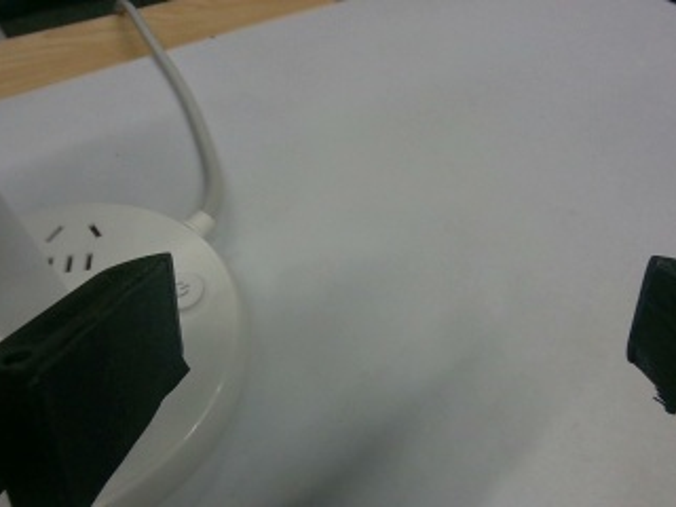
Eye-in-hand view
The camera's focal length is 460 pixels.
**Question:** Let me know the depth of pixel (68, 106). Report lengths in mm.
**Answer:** About 264 millimeters

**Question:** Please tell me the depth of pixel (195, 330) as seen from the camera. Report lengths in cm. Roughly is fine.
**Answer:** About 16 centimeters

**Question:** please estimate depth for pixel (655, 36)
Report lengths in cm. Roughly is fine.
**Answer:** About 38 centimeters

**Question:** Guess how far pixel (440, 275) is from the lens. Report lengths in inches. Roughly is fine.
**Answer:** About 8 inches

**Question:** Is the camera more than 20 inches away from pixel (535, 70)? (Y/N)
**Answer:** N

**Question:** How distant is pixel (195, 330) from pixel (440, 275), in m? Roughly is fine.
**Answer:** About 0.11 meters

